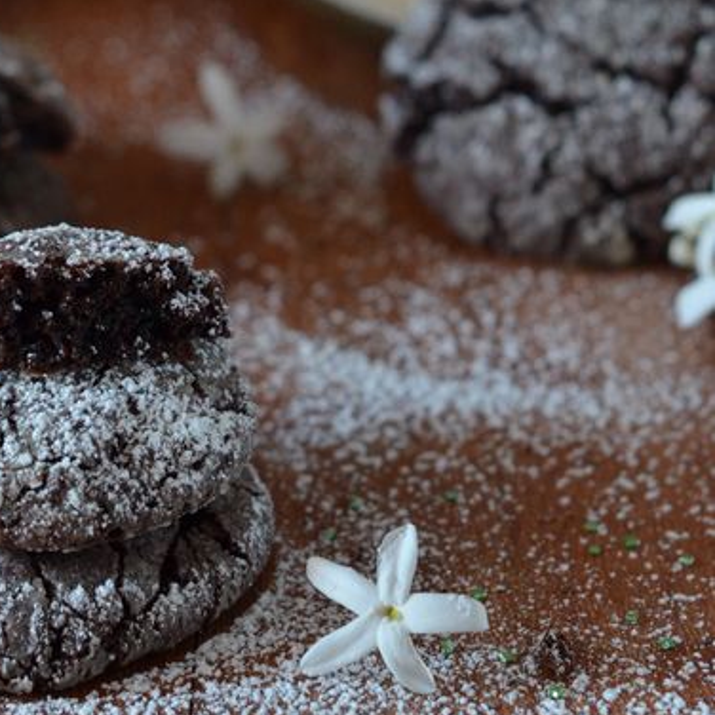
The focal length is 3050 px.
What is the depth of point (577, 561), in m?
0.390
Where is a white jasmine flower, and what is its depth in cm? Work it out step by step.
Location: (386, 613)
Opposite edges: (309, 649), (485, 611)
Apparent size = sqrt((485 - 309)**2 + (649 - 611)**2) = 180 px
True size ~ 2.2 cm
Depth = focal length * true size / apparent size = 3050 * 2.2 / 180 = 37.3 cm
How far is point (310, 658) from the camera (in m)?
0.365
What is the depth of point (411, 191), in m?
0.486
